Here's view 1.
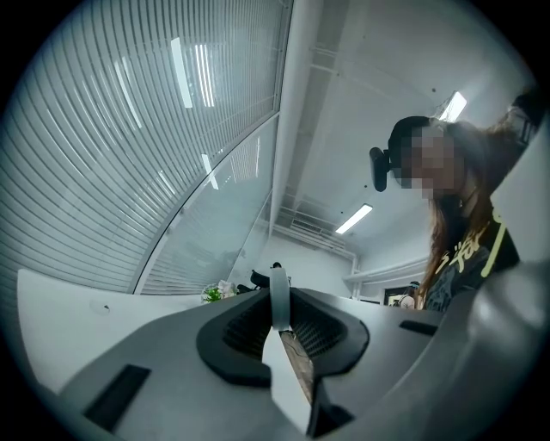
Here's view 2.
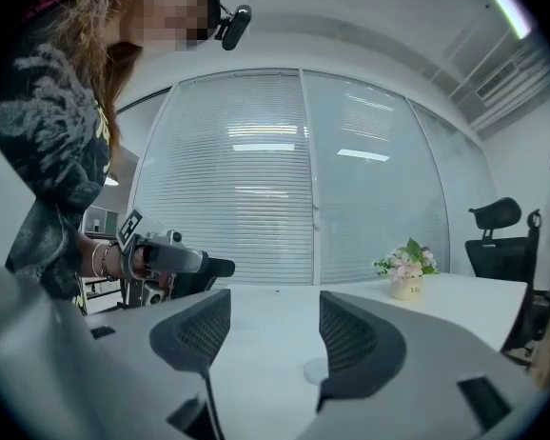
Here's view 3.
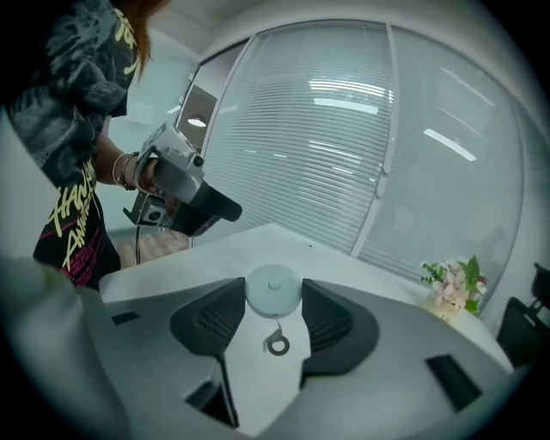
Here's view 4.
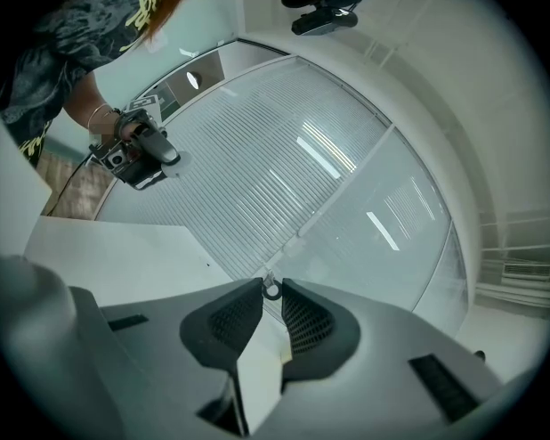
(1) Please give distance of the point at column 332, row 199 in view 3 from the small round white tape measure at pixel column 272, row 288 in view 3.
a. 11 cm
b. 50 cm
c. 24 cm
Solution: b
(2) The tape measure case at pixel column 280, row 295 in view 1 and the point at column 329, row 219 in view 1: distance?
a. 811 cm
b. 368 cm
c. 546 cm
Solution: b
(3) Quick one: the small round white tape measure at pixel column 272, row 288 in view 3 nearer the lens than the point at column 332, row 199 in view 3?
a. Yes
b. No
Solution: a
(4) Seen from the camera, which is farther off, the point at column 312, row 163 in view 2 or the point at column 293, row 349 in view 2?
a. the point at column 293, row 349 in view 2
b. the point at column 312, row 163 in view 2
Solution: b
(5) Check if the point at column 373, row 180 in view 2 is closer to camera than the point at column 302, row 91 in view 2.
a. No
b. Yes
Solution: b
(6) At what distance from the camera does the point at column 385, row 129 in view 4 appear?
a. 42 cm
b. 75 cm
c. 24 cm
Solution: b
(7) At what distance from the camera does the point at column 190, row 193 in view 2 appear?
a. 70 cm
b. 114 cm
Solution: a
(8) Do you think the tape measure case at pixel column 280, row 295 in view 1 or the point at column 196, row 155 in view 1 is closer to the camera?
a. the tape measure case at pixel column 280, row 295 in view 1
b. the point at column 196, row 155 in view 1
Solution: a
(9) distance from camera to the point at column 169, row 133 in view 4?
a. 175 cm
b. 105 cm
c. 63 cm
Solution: c
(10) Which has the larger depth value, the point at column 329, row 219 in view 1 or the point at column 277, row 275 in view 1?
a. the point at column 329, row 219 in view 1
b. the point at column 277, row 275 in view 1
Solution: a
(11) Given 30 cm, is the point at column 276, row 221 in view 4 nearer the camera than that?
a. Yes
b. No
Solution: b
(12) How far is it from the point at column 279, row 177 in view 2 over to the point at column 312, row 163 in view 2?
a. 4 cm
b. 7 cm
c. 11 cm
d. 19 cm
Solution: d
